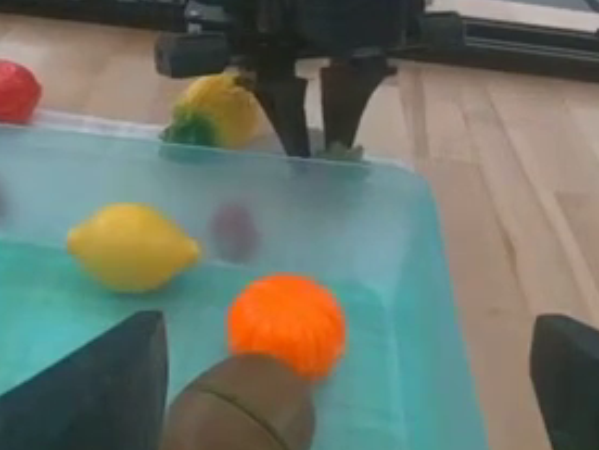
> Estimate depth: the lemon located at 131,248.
~32.5 cm.
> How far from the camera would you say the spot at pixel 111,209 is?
~33.3 cm.
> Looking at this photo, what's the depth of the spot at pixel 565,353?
~9.4 cm.
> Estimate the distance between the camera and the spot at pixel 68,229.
~36.3 cm.
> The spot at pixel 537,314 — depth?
~37.9 cm.
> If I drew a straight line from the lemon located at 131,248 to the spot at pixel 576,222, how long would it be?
~28.5 cm.
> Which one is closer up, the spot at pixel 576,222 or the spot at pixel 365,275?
The spot at pixel 365,275.
